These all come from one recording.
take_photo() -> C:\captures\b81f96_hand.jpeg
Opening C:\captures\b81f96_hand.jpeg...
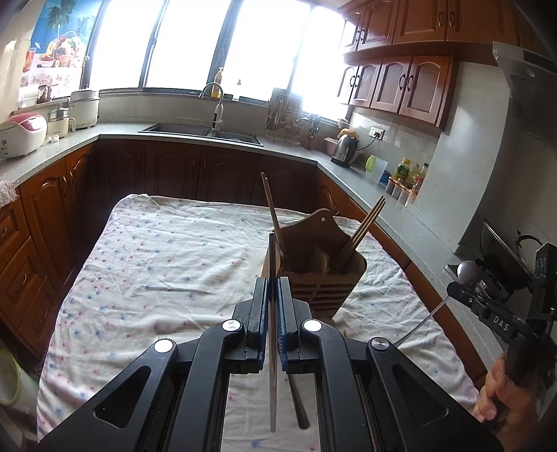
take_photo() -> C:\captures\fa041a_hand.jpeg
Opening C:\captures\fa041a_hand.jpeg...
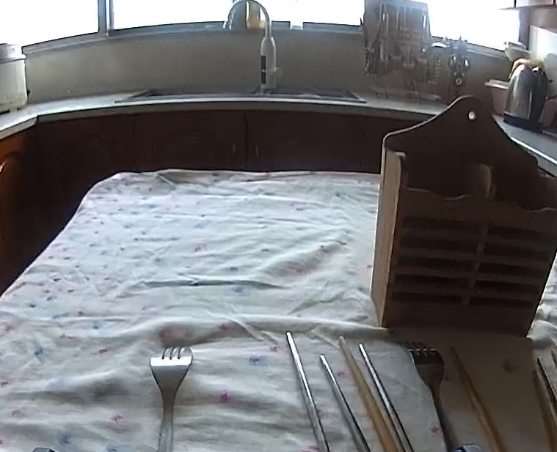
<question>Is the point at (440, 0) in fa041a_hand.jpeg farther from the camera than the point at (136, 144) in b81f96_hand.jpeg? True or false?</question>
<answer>True</answer>
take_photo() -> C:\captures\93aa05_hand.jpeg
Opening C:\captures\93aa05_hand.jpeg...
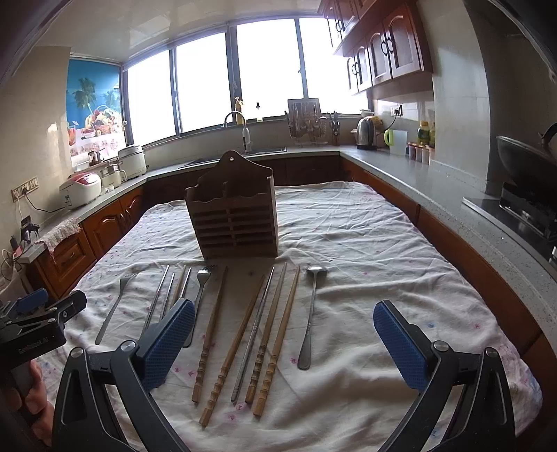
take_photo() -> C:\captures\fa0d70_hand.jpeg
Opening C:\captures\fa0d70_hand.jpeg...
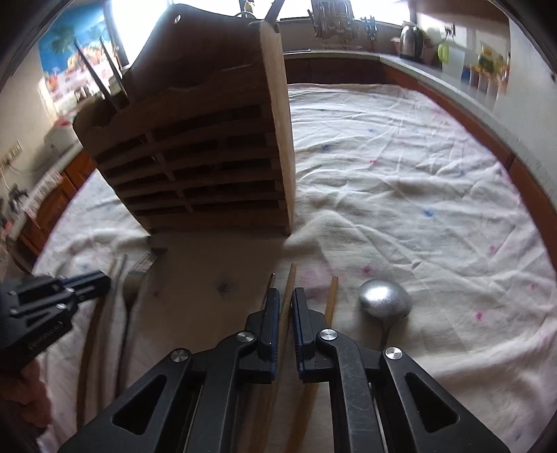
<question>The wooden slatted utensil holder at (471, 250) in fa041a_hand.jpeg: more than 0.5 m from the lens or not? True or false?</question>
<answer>False</answer>
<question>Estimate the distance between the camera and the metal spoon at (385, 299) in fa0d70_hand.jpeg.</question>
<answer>0.114 m</answer>
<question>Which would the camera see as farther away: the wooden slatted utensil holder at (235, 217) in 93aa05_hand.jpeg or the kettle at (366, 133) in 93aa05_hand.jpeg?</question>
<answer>The kettle</answer>
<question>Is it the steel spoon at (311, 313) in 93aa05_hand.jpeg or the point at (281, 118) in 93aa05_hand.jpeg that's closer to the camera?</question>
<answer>The steel spoon at (311, 313) in 93aa05_hand.jpeg</answer>
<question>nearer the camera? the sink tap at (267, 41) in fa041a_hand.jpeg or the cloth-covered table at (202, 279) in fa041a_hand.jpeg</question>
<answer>The cloth-covered table</answer>
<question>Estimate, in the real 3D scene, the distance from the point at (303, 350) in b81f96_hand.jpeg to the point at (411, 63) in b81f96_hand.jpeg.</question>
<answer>1.439 m</answer>
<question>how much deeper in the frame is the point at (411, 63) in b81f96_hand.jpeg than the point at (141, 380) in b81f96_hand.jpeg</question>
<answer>0.777 m</answer>
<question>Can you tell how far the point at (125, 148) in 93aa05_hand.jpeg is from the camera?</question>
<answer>1.396 m</answer>
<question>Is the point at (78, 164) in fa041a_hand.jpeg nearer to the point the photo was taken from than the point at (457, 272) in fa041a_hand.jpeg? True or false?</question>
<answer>False</answer>
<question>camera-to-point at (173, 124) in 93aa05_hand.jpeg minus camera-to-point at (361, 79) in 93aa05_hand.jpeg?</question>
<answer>0.602 m</answer>
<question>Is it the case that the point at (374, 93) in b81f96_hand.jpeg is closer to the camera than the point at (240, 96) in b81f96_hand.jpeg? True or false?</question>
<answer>True</answer>
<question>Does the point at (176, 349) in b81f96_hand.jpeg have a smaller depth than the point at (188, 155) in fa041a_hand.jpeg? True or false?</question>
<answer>True</answer>
